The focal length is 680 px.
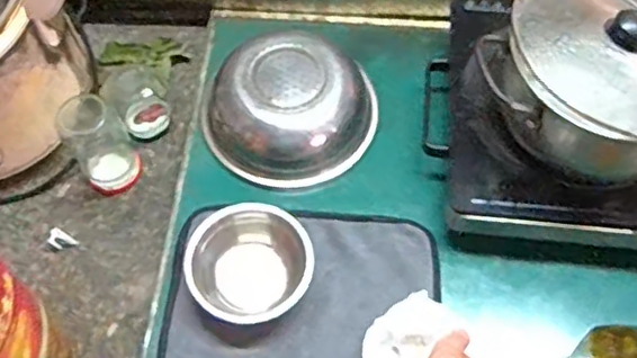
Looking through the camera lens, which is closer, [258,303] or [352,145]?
[258,303]

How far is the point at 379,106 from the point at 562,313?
32.9cm

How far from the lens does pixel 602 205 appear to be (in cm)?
72.2

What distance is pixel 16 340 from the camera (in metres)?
0.507

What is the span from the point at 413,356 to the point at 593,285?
0.735 feet

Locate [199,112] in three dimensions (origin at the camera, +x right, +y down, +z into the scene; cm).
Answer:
(-15.2, -8.6, 86.9)

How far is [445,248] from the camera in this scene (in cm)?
76.2

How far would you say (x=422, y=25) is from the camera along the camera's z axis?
3.135 ft

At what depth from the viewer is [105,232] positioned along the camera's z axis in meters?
0.803

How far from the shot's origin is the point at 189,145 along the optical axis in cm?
83.7

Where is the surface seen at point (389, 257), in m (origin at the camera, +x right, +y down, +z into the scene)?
(0.080, 0.088, 0.759)

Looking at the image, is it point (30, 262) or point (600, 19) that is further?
point (30, 262)

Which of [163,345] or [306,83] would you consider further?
[306,83]

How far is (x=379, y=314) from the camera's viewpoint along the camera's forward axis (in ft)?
2.367

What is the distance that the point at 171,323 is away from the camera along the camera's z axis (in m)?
0.725

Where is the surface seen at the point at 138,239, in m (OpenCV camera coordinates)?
(-0.213, 0.072, 0.805)

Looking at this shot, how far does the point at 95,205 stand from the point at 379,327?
0.373 meters

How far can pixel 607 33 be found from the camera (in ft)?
2.124

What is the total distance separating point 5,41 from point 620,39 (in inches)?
24.03

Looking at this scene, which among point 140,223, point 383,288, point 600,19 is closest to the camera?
point 600,19

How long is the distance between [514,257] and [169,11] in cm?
59.5

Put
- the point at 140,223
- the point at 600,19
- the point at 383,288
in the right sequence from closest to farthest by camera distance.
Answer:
the point at 600,19 → the point at 383,288 → the point at 140,223

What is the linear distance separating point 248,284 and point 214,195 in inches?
4.83
